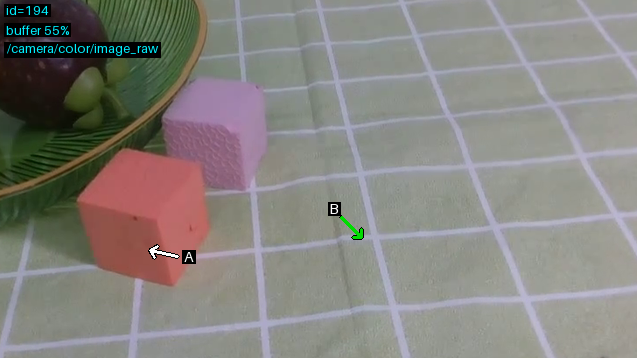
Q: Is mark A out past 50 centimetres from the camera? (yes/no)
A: no
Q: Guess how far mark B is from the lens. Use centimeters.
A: 33.3 centimetres
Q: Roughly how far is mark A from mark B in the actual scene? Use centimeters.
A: 8.9 centimetres
